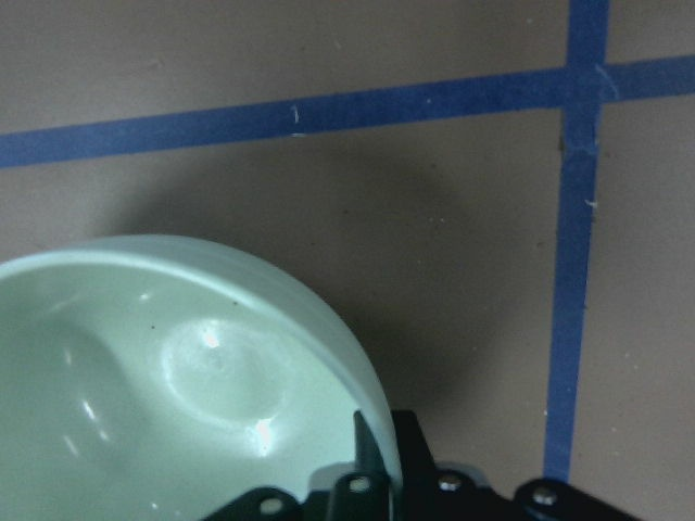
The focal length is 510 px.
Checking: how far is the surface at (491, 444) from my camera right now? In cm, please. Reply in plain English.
In camera coordinates, the surface at (491, 444) has a depth of 18.8 centimeters.

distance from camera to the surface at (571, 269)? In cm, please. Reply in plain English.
The z-distance from the camera to the surface at (571, 269) is 15.6 centimeters.

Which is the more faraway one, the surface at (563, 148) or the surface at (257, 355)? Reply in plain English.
Depth comparison of the surface at (563, 148) and the surface at (257, 355): the farther is the surface at (257, 355).

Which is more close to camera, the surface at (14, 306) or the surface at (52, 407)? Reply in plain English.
Of the surface at (14, 306) and the surface at (52, 407), the lower depth value goes to the surface at (14, 306).

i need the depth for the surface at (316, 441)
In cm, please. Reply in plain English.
The camera is separated from the surface at (316, 441) by 17.2 centimeters.

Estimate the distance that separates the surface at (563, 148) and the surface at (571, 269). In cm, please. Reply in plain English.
The distance from the surface at (563, 148) to the surface at (571, 269) is 3.9 centimeters.

